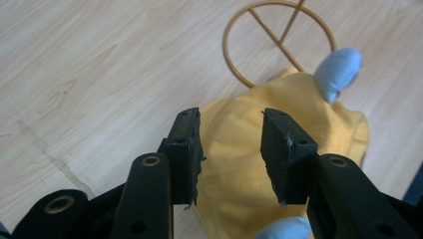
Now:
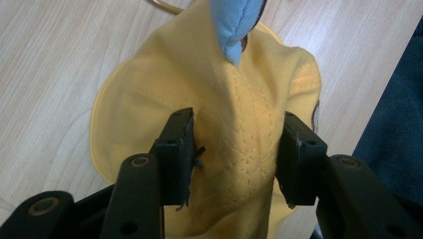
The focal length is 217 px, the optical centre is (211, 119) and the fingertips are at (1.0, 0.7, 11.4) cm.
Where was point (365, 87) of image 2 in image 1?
[402, 161]
